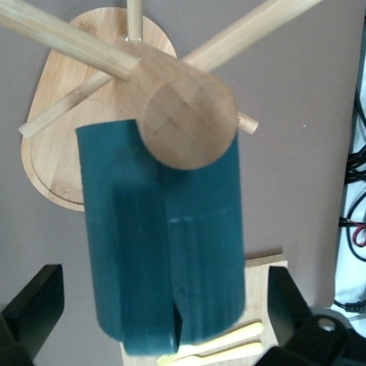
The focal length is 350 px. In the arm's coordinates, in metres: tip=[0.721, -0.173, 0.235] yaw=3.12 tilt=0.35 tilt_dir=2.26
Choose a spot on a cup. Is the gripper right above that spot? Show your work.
Cup: pixel (161, 241)
Spot straight below the gripper: (165, 286)
Offset right in the picture ≈ -0.005 m
Offset up in the picture ≈ 0.043 m
Picture right, in the arm's axes = (cos(yaw), sin(yaw)) = (cos(3.12), sin(3.12)) = (-1.000, 0.022)
Picture up, in the arm's axes = (-sin(yaw), cos(yaw)) = (-0.022, -1.000)
Move = offset right × picture right + offset up × picture up = -0.005 × (-1.000, 0.022) + 0.043 × (-0.022, -1.000) = (0.004, -0.043) m
Target = tip + move = (0.721, -0.173) + (0.004, -0.043) = (0.725, -0.216) m
Distance to move = √(0.004² + (-0.043)²) = 0.043 m
Lined up (within 0.02 m)? 0.043 ≥ 0.02, so no
